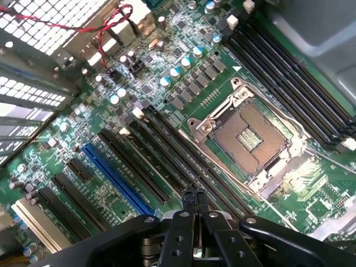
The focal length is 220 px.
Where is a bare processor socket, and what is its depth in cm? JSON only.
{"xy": [247, 136], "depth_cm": 20.2}
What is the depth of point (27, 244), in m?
0.211
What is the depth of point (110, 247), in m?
0.083
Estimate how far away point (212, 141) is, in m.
0.204
